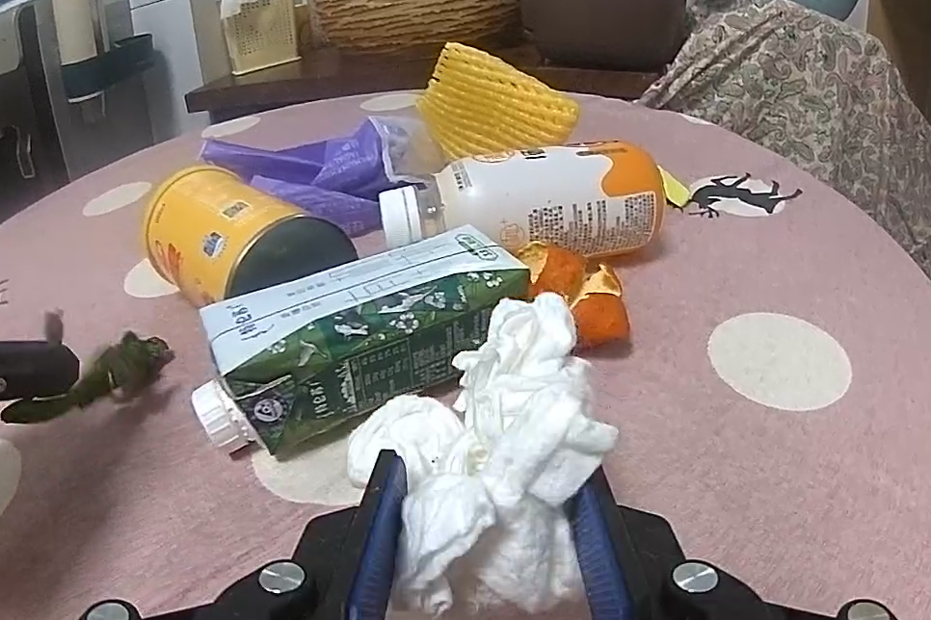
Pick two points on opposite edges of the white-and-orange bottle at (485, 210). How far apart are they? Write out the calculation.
True size ≈ 14.0 cm
Opposite edges: (382, 221), (663, 193)
Apparent size = √((663 - 382)² + (221 - 193)²) = 282 px
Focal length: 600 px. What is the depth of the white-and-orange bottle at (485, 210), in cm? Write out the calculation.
Distance = focal length × true size / apparent size = 600 × 14.0 / 282 = 29.8 cm
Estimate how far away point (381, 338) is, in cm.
20.4
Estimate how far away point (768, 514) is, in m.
0.18
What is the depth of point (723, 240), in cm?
33.5
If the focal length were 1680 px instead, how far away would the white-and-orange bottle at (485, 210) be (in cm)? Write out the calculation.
Distance = focal length × true size / apparent size = 1680 × 14.0 / 282 = 83.4 cm
